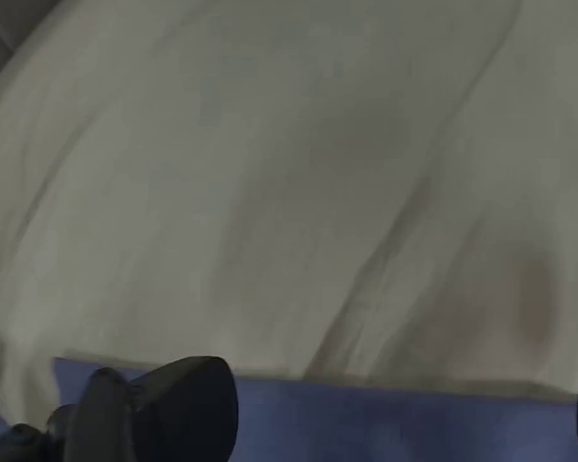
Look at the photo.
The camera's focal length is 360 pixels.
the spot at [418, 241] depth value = 14 cm.
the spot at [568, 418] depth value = 9 cm.
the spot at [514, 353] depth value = 11 cm.
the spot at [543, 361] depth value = 11 cm.
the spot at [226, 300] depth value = 16 cm.
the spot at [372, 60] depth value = 19 cm.
